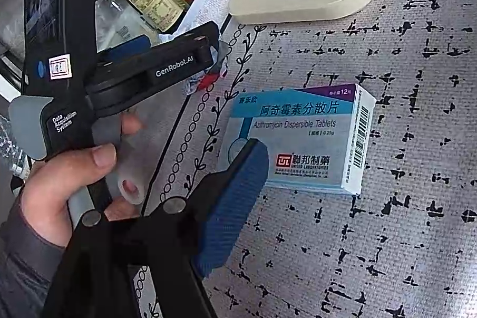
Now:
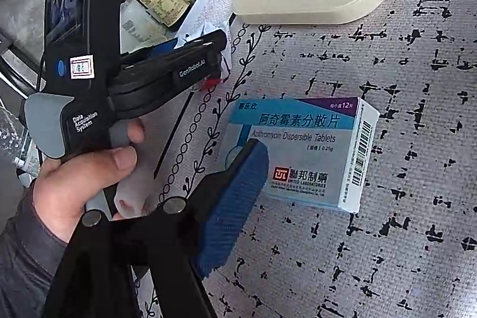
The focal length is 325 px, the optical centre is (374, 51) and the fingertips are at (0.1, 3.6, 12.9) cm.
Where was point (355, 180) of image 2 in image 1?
[356, 161]
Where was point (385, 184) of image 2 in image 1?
[384, 166]
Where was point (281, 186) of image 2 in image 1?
[284, 172]
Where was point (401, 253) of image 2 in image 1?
[404, 231]
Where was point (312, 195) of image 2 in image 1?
[315, 178]
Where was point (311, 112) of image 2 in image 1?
[310, 100]
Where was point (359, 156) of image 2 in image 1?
[359, 139]
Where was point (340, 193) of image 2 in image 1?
[342, 174]
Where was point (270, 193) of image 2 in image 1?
[273, 181]
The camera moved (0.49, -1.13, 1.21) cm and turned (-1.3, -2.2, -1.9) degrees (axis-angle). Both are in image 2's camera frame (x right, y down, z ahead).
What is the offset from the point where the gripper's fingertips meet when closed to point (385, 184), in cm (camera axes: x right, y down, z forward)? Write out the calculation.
Same point in image 1: (384, 166)
Lens distortion: too large to triangulate
Depth ≈ 16.9 cm
Right of the camera ≈ 0.6 cm
Down from the camera ≈ 7.3 cm
Offset = (right, down, depth) − fingertips = (0.6, 7.3, 16.9) − (0.1, 3.6, 12.9) = (0.5, 3.7, 4.0) cm
Is that point where the fingertips would close? no
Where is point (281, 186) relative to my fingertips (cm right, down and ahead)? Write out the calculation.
Same point in image 1: (284, 172)
Lens distortion: too large to triangulate
Depth ≈ 16.7 cm
Right of the camera ≈ -5.3 cm
Down from the camera ≈ 7.6 cm
Offset = (right, down, depth) − fingertips = (-5.3, 7.6, 16.7) − (0.1, 3.6, 12.9) = (-5.4, 4.0, 3.8) cm
Is that point where the fingertips would close? no
